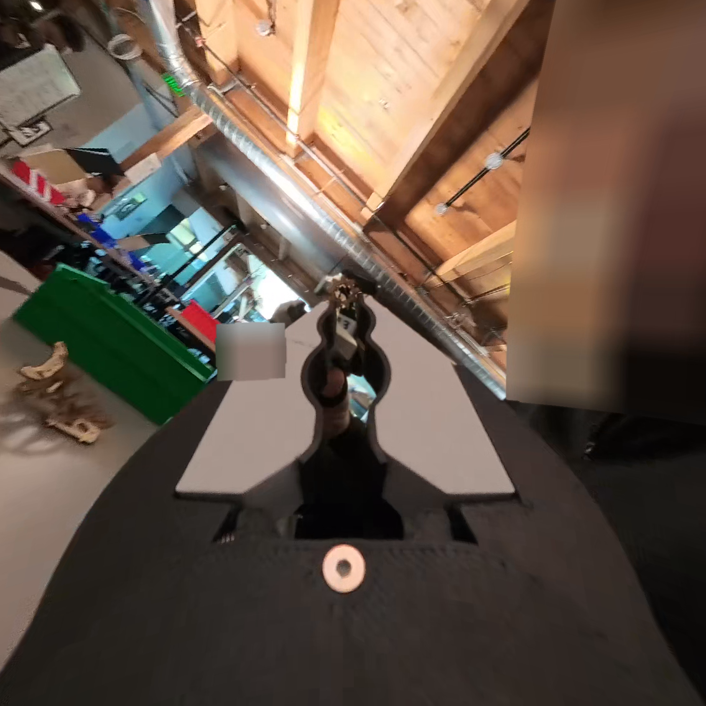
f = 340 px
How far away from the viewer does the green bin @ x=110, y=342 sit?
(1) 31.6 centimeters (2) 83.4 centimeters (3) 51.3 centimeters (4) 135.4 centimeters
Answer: 3
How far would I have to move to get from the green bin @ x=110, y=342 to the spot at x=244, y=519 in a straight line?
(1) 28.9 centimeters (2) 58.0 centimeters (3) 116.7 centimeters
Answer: 2
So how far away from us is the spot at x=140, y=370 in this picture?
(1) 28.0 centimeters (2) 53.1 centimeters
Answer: 2
